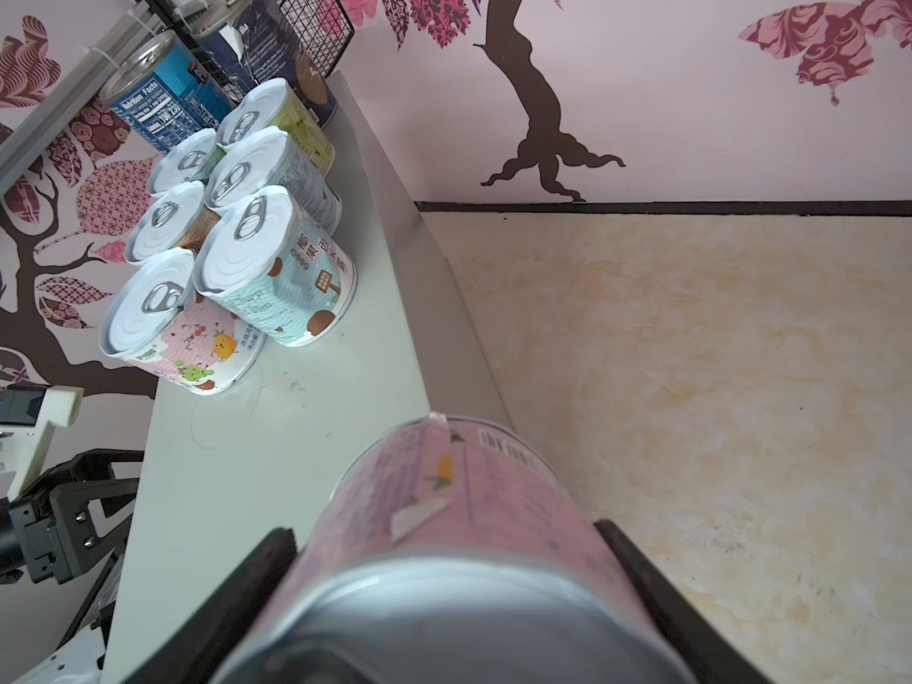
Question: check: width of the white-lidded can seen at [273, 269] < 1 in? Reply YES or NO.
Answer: NO

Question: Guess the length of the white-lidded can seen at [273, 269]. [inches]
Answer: 3.8 in

